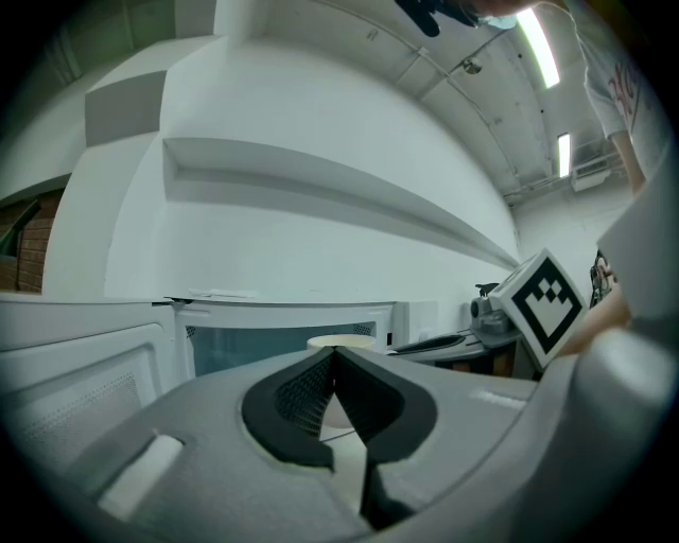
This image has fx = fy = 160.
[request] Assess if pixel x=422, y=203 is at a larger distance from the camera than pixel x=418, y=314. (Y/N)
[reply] Y
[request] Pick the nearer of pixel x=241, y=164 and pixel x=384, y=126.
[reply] pixel x=241, y=164
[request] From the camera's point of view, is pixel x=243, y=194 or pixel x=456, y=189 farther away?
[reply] pixel x=456, y=189
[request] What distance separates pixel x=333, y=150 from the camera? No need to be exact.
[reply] roughly 20 inches
